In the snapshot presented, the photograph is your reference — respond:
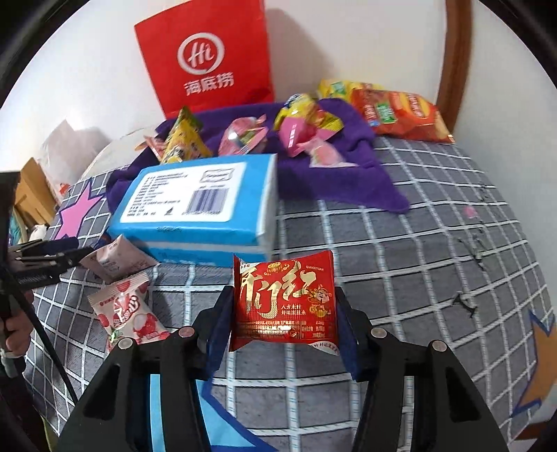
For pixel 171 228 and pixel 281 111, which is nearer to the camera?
pixel 171 228

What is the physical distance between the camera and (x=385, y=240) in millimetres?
187

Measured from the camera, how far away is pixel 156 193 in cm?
16.5

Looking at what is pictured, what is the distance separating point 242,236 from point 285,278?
0.167 feet

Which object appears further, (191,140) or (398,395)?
(191,140)

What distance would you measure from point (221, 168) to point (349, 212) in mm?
131

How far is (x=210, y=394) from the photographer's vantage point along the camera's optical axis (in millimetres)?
118

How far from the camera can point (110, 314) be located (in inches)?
5.42

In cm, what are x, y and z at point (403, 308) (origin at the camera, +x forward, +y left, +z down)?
(14.8, -9.9, 5.8)

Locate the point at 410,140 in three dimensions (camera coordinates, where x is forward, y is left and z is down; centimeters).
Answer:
(29.5, -21.9, -16.7)

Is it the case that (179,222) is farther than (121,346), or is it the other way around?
(179,222)

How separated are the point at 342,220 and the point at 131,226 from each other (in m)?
0.196

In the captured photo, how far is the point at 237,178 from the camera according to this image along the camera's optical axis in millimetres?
163

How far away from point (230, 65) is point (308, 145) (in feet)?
0.709

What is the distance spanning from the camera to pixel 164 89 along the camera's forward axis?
0.290m

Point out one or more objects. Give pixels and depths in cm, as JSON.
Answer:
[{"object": "tabletop", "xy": [400, 250], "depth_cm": 17.9}]

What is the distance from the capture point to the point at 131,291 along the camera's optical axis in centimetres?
15.0

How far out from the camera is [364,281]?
0.166 m
